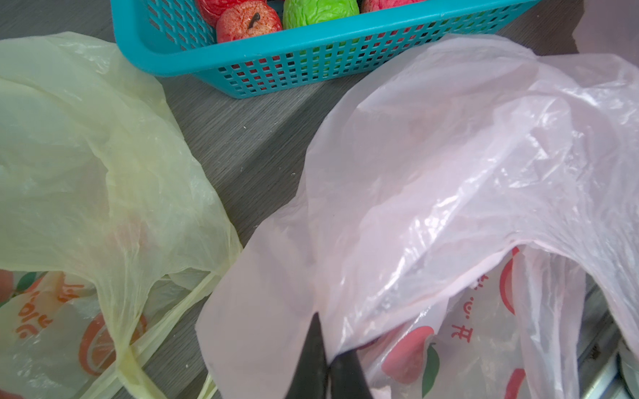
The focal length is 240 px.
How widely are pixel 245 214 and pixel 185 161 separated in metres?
0.069

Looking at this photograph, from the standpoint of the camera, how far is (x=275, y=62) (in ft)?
0.617

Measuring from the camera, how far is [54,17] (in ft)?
0.887

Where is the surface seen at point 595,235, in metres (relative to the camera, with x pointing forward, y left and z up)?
(0.108, -0.125, -0.015)

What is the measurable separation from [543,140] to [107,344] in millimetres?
325

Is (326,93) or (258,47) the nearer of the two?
(258,47)

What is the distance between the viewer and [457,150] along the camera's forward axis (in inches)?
3.08

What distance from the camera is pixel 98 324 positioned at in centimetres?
21.5

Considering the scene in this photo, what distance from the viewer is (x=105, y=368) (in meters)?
0.209

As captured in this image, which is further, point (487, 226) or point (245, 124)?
point (245, 124)

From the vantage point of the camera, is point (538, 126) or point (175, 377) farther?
point (175, 377)

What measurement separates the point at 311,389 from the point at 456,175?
0.230ft

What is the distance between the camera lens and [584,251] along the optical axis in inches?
4.26

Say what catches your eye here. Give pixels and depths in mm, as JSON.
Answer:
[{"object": "basket", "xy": [308, 57], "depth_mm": 193}]

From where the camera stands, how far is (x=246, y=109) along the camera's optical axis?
9.95 inches

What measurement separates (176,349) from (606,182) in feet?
1.029

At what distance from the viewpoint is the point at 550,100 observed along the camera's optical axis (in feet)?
0.279

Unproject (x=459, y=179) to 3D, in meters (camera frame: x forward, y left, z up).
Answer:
(0.076, -0.044, 0.006)
